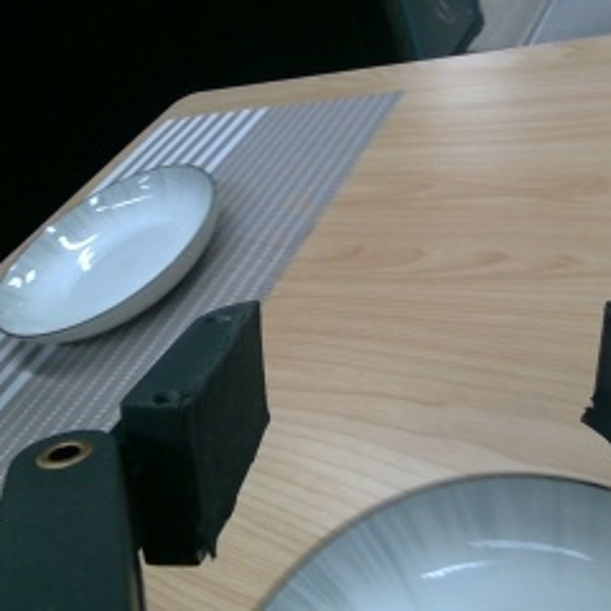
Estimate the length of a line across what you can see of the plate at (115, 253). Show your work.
Physical size ≈ 17.3 cm
Edge pixels: (3, 332), (212, 186)
Size in pixels = sqrt((212 - 3)^2 + (332 - 186)^2) = 255 px
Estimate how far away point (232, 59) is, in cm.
114.3
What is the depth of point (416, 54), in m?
1.513
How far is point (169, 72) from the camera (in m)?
1.053
